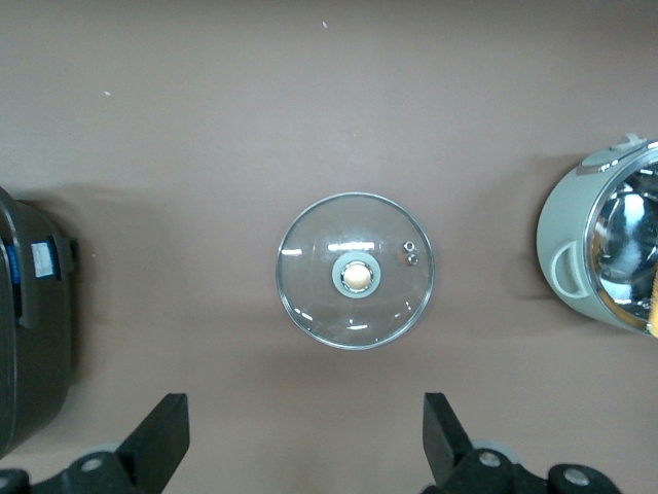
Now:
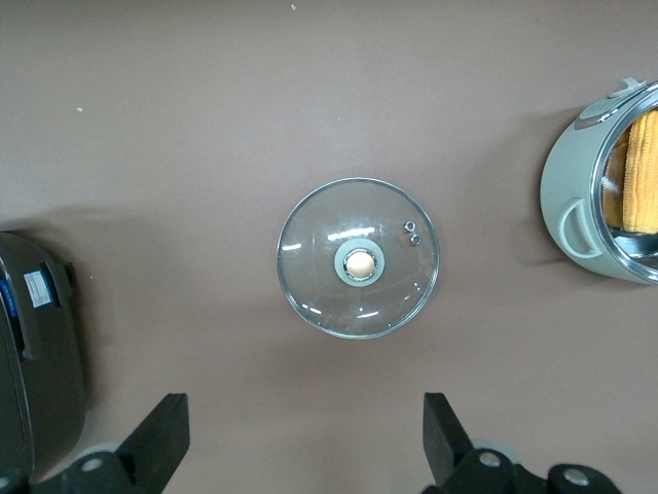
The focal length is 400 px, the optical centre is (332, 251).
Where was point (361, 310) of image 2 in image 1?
[351, 321]
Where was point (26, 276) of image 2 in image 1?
[33, 245]
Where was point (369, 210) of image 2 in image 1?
[372, 225]
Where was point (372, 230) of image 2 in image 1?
[372, 245]
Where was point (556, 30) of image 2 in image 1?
[569, 79]
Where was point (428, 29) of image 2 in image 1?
[449, 62]
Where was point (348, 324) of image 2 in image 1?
[336, 333]
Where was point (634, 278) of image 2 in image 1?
[616, 323]
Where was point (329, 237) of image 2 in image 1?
[330, 246]
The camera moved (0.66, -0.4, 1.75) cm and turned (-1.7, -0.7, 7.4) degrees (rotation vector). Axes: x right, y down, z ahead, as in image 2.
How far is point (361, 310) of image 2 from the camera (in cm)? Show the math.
Same point in image 1: (351, 321)
Lens distortion: small
Without the rotation = (351, 321) rotated by (1.7, 0.7, -7.4) degrees = (364, 306)
Shift in y = 306 − 310 = -4 px, too small to triangulate
Estimated depth ≈ 60.0 cm
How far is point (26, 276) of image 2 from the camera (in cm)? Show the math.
Same point in image 1: (33, 245)
Lens distortion: small
Without the rotation = (33, 245) rotated by (1.7, 0.7, -7.4) degrees = (42, 271)
Shift in x = 42 − 26 = 16 px
Pixels from centre = 42 − 332 = -290 px
Depth = (focal length × move right − pixels from centre × move ahead) / shift = (400 × 0.66 − (-290) × 1.75) / 16 = (264 − (-507.5)) / 16 = 771.5 / 16 = 48.2 cm
